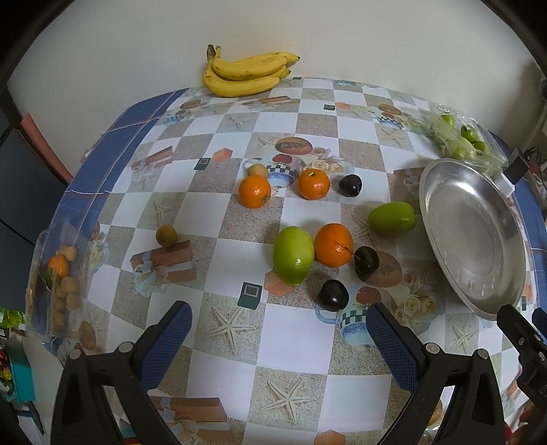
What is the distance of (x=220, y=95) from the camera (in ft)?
1.262

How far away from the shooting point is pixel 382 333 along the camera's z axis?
8.8 cm

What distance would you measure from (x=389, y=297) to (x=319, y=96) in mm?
386

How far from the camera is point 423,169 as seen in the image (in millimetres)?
254

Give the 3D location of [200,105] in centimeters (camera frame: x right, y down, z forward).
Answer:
(-16.9, -29.9, 37.2)

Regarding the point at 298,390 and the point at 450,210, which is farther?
the point at 450,210

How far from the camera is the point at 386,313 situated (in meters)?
0.092

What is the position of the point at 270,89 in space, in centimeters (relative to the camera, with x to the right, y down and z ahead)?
(-1.6, -33.2, 37.6)

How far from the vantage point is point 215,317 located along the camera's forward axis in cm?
19.3

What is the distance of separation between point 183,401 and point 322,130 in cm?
40.3

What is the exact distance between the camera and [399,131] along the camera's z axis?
11.42 inches

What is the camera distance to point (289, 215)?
236 millimetres

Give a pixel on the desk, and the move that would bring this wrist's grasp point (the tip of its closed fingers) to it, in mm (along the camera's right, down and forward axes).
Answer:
(291, 342), offset (13, 60, 48)

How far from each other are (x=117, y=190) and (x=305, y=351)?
1.263ft

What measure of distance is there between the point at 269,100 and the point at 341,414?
1.616 feet

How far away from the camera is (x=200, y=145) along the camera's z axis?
0.303 meters

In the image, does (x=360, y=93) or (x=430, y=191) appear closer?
(x=430, y=191)

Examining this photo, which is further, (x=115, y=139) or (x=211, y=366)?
(x=115, y=139)
